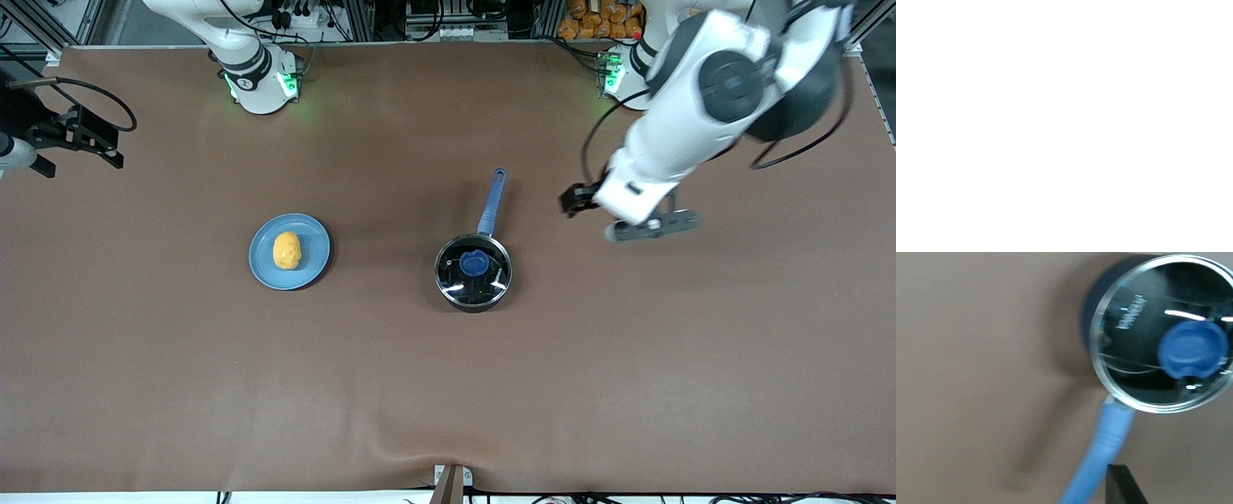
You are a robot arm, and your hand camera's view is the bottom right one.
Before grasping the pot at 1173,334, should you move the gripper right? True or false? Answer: true
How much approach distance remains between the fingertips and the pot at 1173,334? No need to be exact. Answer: 19 cm or so.
